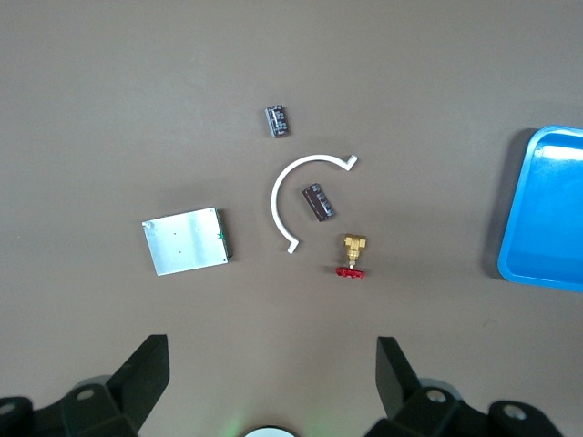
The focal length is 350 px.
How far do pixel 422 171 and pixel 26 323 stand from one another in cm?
79.9

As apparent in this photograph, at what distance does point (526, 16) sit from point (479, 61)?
93 millimetres

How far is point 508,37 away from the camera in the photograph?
22.12 inches

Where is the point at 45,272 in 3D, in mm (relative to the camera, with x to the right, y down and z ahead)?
(-473, 95, 664)

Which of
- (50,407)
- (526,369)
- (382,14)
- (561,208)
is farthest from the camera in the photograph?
(526,369)

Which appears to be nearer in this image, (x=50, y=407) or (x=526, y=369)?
(x=50, y=407)

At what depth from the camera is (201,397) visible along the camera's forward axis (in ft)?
2.30

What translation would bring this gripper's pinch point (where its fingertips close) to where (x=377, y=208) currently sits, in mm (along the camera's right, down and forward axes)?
(156, -87, 456)

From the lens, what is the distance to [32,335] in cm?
68.8

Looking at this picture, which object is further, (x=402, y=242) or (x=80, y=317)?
(x=80, y=317)

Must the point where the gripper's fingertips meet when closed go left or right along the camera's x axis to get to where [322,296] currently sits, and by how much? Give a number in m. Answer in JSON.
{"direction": "right", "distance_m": 0.061}

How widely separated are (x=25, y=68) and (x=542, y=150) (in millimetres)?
888

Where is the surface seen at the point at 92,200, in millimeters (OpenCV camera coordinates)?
(-366, -39, 636)

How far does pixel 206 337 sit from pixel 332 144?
1.415 ft

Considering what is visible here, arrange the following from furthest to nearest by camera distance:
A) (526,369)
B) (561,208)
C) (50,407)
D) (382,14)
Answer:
(526,369)
(561,208)
(382,14)
(50,407)

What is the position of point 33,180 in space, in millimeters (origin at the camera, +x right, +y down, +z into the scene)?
(-472, -75, 632)

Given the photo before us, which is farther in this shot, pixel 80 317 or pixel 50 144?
pixel 80 317

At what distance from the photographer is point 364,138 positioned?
599 millimetres

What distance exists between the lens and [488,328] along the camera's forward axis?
65.3 centimetres

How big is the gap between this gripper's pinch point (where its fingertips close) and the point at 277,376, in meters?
0.57

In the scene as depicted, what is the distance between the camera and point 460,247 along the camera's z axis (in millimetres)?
627

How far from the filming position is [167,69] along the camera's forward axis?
1.934 feet

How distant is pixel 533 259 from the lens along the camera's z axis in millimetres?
623

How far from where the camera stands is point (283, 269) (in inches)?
25.44

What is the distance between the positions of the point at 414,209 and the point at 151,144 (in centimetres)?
47.2

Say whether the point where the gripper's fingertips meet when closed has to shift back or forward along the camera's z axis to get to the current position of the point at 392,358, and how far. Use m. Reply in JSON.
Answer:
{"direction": "back", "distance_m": 0.035}

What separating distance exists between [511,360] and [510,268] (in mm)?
192
